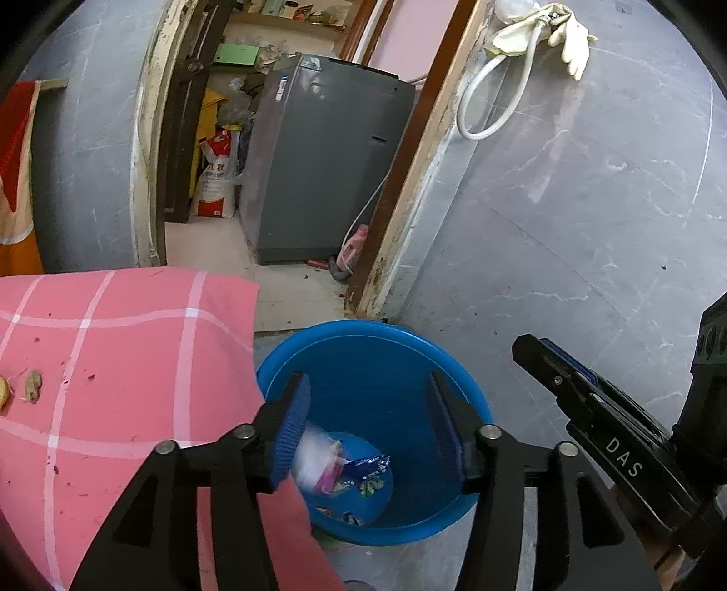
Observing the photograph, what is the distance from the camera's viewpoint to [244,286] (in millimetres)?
237

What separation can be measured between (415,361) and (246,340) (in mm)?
229

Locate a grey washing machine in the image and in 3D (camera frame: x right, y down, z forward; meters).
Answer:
(327, 159), at (-0.134, -0.527, 0.899)

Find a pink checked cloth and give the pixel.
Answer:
(114, 346)

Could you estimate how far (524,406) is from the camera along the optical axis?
580 millimetres

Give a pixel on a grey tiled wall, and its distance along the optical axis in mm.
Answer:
(591, 205), 412 mm

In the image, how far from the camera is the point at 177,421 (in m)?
0.112

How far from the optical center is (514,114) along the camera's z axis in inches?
20.64

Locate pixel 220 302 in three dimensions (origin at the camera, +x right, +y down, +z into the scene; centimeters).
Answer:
(-11.6, -0.4, 20.2)

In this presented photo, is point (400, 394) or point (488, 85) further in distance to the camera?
point (488, 85)

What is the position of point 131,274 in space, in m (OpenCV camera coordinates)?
(-0.215, -0.029, 0.189)

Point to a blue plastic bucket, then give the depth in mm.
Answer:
(377,346), 361 mm

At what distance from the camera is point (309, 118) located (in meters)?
0.757

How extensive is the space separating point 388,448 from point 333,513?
159 millimetres

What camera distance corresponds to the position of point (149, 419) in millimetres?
108

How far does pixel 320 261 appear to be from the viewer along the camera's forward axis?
1208 mm

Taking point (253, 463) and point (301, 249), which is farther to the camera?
point (301, 249)

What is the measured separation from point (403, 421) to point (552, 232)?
0.509 meters

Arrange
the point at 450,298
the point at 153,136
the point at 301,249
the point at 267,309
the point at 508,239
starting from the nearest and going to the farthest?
the point at 153,136, the point at 508,239, the point at 450,298, the point at 267,309, the point at 301,249

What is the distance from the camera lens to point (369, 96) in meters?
0.785

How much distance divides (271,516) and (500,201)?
0.749 meters
